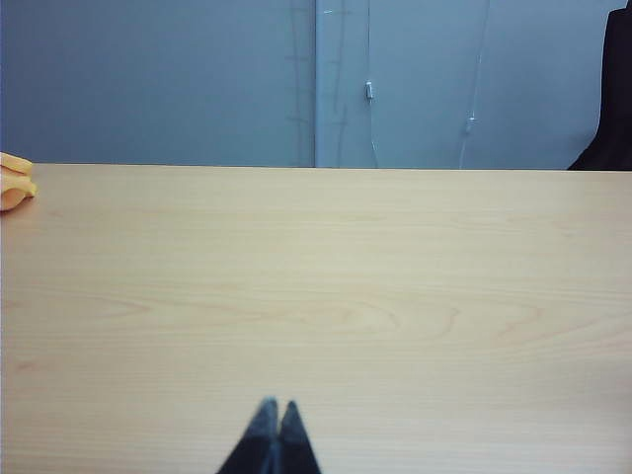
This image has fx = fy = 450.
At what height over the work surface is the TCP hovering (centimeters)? Around 16.1 cm
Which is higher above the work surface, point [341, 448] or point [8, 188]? Point [8, 188]
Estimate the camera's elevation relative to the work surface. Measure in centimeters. Around 23.9 cm
